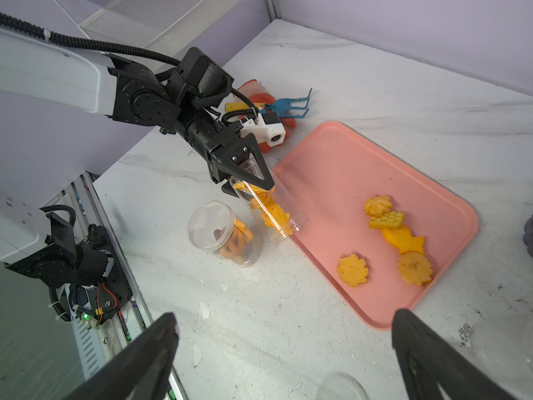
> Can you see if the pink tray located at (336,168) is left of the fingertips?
No
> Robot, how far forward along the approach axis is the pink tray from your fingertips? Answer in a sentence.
The gripper's remaining advance to be level with the pink tray is 33.3 cm.
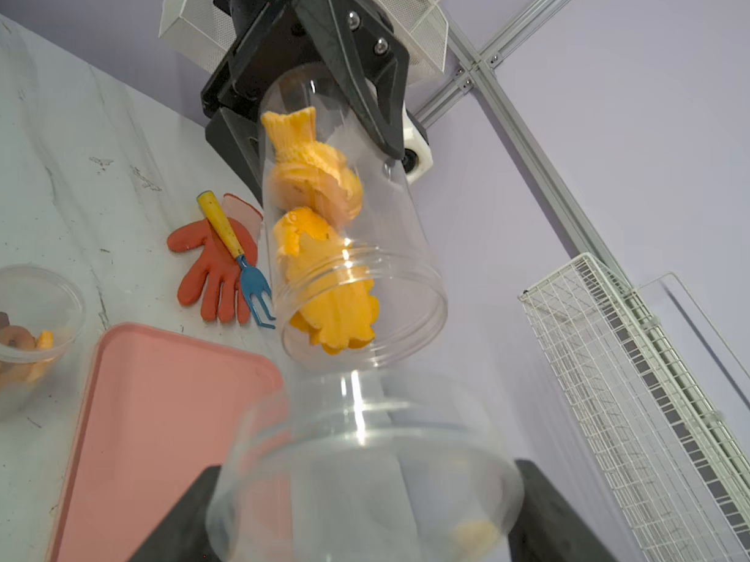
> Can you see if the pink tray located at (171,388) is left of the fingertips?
Yes
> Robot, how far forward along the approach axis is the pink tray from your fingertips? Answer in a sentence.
The gripper's remaining advance to be level with the pink tray is 26.6 cm.
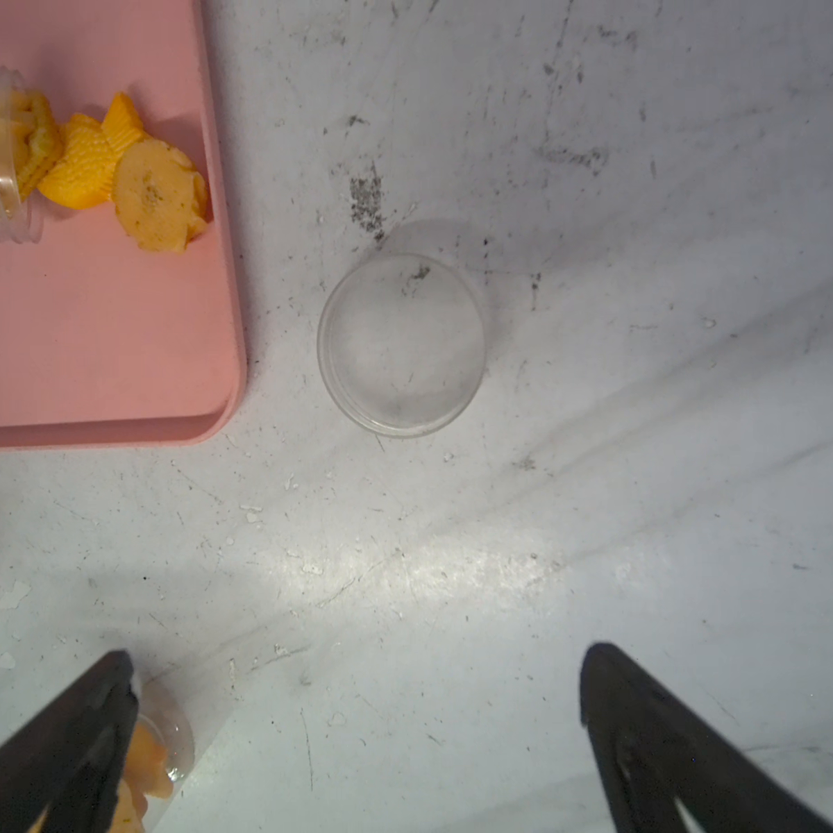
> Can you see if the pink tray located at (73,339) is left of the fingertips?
Yes
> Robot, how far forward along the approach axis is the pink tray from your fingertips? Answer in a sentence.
The gripper's remaining advance to be level with the pink tray is 16.1 cm.
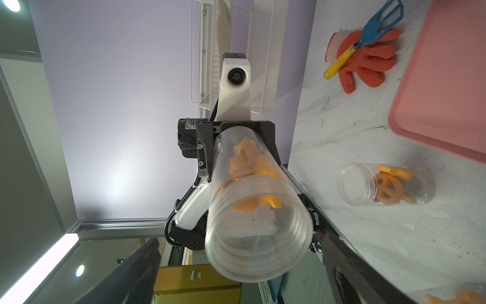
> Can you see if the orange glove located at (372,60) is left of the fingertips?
No
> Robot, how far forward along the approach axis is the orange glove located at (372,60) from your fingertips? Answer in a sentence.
The gripper's remaining advance to be level with the orange glove located at (372,60) is 33.8 cm.
